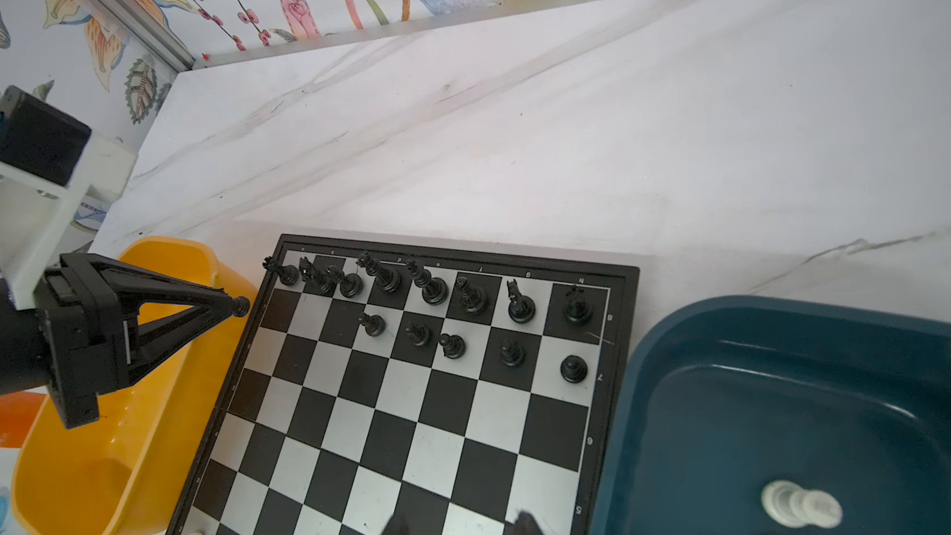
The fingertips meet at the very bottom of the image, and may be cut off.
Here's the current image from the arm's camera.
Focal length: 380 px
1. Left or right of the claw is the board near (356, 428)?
For the board near (356, 428), it's left.
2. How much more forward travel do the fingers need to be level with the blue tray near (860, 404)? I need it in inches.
Around 3.5 in forward.
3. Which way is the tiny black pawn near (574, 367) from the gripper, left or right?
I'm going with right.
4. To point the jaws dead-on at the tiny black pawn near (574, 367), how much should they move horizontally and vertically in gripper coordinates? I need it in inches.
You'd move 2.8 in right and 1.4 in down.
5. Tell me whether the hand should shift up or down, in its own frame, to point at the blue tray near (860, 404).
Go down.
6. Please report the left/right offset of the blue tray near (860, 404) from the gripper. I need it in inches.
Should be 8.2 in right.
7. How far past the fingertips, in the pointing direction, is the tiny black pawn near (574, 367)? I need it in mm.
121 mm more.
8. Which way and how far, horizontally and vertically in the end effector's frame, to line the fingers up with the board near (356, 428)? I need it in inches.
You'd move 2.8 in left and 4.0 in down.
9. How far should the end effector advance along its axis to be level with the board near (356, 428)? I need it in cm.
That'd be 15.0 cm.
